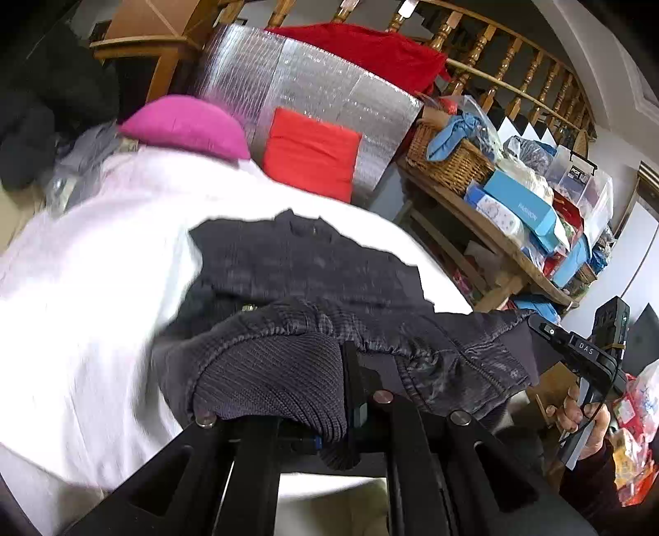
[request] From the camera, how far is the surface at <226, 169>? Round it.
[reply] Roughly 0.62m
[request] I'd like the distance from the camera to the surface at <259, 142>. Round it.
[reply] Roughly 1.00m
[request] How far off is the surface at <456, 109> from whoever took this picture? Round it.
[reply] Roughly 0.78m
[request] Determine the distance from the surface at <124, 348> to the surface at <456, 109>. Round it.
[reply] Roughly 1.26m
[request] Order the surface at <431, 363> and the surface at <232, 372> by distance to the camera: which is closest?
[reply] The surface at <232, 372>
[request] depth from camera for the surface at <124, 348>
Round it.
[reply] Roughly 0.24m
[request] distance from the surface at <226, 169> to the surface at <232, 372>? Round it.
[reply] Roughly 0.69m
